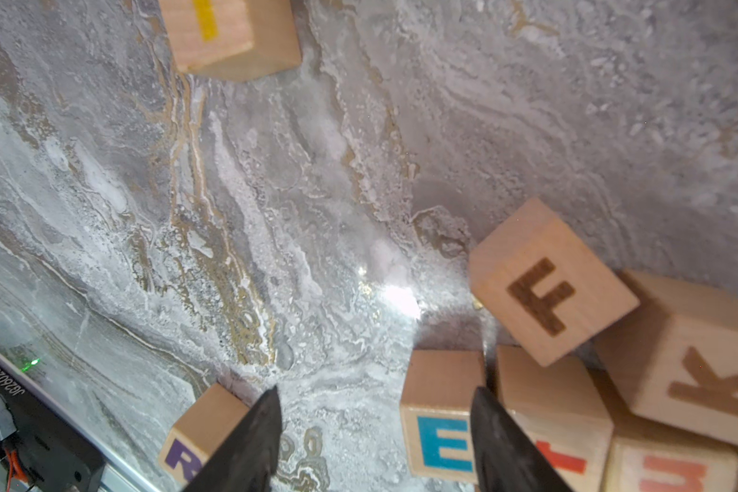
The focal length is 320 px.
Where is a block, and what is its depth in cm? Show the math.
Location: (539, 280)
Opposite edges: (504, 325), (587, 247)
Size in the image = sqrt((587 - 504)^2 + (325 - 247)^2) = 114 px
Real size ≈ 2.9 cm
Distance from the camera = focal length * real size / size in the image = 320 * 2.9 / 114 = 8.1 cm
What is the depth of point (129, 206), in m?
0.159
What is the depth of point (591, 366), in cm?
11.6
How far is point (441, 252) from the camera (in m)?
0.121
